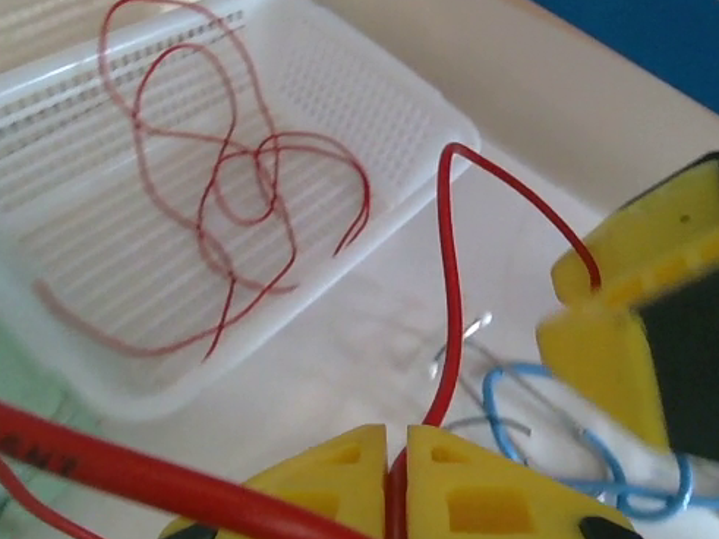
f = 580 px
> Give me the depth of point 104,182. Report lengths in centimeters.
Approximately 48.6 cm.
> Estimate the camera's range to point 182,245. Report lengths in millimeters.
About 469 mm from the camera.
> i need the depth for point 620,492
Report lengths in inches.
The depth is 16.7 in.
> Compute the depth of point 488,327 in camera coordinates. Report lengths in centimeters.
It's roughly 49.4 cm from the lens.
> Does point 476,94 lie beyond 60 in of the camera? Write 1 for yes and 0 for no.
0
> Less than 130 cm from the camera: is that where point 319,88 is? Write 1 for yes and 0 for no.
1
